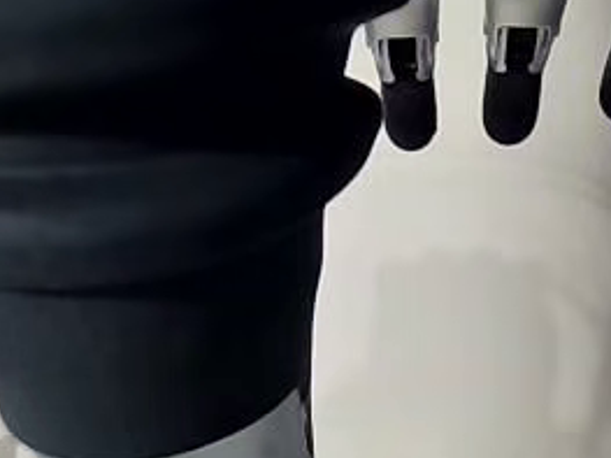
please estimate depth for the surface at <242, 417>
In inches, please.

2.6 inches

Distance between the surface at <242, 417> and the surface at <410, 403> please
In inches, please.

9.0 inches

Can you tell how far the surface at <368, 380> is from the camera in inches?

11.3 inches

camera to the surface at <410, 403> distance pls
In inches, please.

11.1 inches

Is the surface at <173, 301> farther from the camera than the surface at <368, 373>, or is it the other way around?

the surface at <368, 373>

